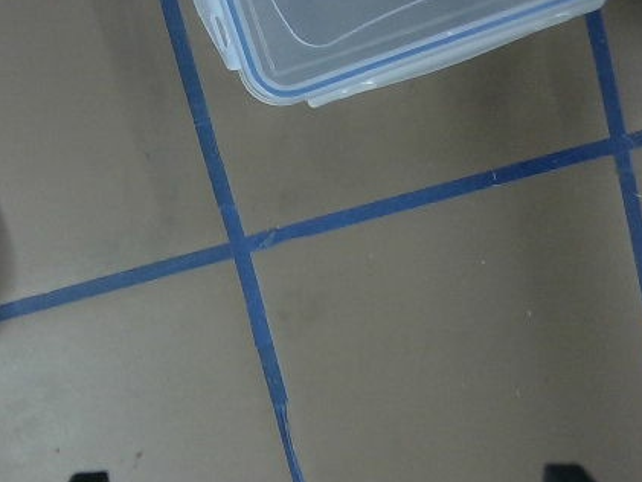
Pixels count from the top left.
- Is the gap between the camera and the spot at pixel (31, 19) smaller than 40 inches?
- Yes.
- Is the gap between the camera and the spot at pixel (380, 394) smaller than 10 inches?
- No.
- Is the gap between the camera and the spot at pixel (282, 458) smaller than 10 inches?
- No.
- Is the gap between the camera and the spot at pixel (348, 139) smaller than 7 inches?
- No.
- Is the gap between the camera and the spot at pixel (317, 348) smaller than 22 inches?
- Yes.
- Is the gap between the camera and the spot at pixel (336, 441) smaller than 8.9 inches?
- No.
